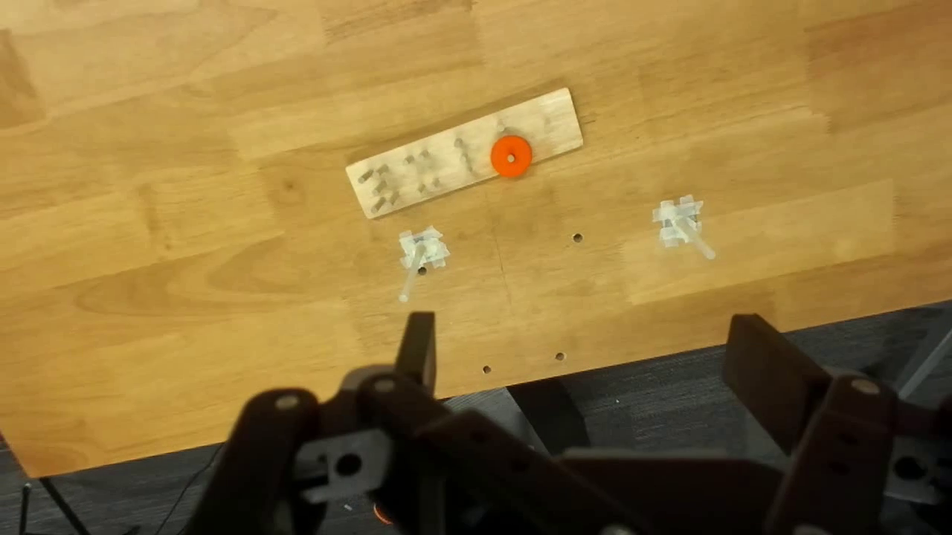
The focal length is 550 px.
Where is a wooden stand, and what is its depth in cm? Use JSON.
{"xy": [447, 160], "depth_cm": 50.4}
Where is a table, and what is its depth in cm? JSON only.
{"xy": [224, 246], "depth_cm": 54.5}
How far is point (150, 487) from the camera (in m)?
1.627
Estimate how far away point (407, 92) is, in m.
0.494
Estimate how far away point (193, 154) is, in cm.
51.3
